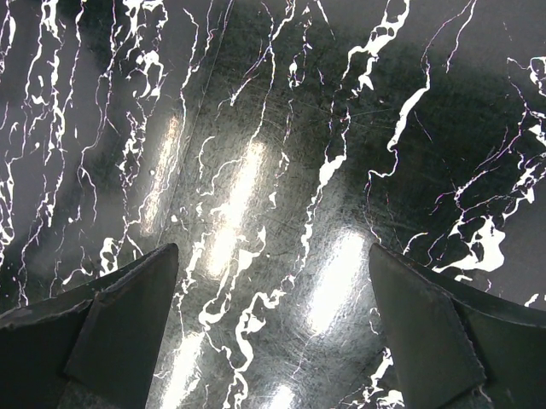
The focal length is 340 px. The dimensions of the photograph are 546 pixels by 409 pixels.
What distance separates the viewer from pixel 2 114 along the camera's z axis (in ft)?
1.23

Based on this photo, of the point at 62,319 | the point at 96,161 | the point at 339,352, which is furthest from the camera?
the point at 96,161

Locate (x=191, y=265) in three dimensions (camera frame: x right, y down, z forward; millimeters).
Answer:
(-81, 55, 320)

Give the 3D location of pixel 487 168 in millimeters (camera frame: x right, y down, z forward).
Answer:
(146, -28, 228)

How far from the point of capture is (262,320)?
11.95 inches

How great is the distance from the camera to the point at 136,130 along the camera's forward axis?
12.53 inches

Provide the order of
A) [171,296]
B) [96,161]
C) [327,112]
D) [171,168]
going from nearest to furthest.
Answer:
[171,296]
[327,112]
[171,168]
[96,161]

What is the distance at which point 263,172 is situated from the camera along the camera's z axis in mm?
282

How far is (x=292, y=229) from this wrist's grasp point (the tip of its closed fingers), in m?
0.13

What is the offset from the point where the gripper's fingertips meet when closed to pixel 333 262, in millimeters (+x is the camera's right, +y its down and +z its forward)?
(49, 25, 124)

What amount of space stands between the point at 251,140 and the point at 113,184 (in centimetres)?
15.7

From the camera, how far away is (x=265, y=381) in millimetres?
312

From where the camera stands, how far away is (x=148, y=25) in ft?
0.98

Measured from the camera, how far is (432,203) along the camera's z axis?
0.24 m

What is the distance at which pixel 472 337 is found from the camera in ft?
0.24

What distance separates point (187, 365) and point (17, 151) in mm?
306

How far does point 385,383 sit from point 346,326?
0.184ft

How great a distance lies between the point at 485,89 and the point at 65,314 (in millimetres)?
260

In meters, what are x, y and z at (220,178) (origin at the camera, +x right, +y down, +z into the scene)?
(-0.049, -0.026, 0.296)

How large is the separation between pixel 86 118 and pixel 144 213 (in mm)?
115

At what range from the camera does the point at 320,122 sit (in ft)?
0.85

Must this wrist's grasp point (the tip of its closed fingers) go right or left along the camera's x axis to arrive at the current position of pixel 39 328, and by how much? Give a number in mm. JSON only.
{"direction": "left", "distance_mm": 43}

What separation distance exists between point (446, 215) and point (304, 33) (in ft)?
0.57

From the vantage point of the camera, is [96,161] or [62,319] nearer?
[62,319]

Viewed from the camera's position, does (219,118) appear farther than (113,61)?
No

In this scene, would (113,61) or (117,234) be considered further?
(117,234)

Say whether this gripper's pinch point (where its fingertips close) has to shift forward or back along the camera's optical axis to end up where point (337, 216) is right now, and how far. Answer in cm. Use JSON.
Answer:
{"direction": "forward", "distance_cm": 11.8}
